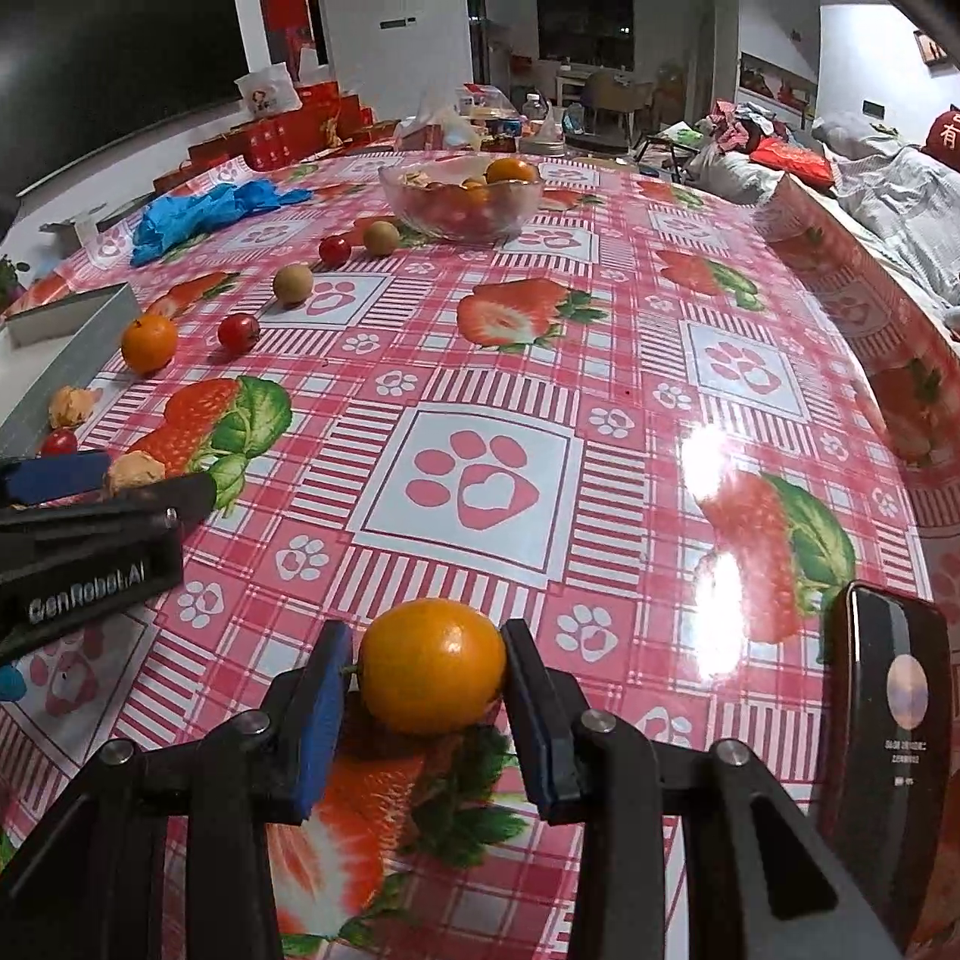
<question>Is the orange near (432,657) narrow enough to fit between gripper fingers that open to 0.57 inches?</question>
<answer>no</answer>
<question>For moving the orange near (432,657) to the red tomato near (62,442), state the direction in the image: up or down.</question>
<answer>up</answer>
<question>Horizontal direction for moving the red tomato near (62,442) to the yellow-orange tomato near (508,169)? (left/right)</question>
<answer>right</answer>
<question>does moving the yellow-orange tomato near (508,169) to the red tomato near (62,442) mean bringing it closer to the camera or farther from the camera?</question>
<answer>closer</answer>
